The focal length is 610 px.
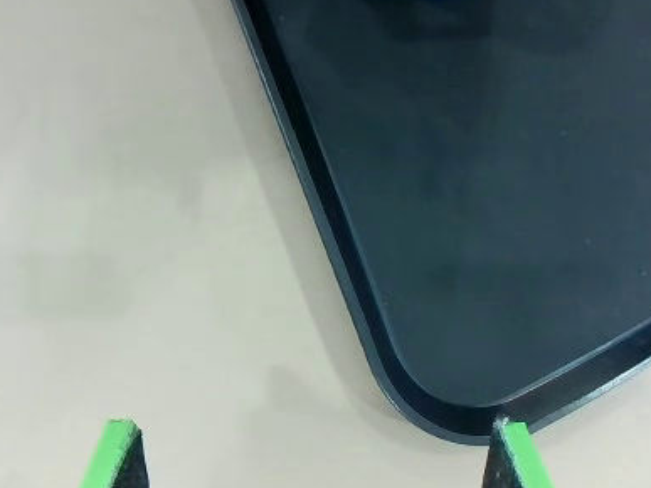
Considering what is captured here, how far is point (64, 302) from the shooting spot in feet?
0.733

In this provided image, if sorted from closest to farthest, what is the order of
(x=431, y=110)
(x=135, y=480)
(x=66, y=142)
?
(x=135, y=480), (x=66, y=142), (x=431, y=110)

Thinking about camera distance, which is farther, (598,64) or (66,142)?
(598,64)

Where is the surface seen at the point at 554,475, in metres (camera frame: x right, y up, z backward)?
(0.112, -0.111, -0.265)

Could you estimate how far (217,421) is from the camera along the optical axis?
235 mm

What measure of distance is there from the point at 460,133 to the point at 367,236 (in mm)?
60

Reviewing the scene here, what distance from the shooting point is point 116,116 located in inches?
8.93

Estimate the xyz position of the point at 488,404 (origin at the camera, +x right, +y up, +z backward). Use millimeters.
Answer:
(72, -70, -252)

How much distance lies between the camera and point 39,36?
0.722 feet

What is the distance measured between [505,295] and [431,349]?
0.041 metres

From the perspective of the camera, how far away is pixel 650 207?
269 mm

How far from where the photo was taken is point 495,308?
253 mm

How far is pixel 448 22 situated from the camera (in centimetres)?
24.8

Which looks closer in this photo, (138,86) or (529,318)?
(138,86)

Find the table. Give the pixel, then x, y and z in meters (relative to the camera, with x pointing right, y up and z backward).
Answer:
[12, 182], at (-0.125, 0.025, -0.219)

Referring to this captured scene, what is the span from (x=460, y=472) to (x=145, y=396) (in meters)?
0.142

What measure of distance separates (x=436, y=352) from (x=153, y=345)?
116mm

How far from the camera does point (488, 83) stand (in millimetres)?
252
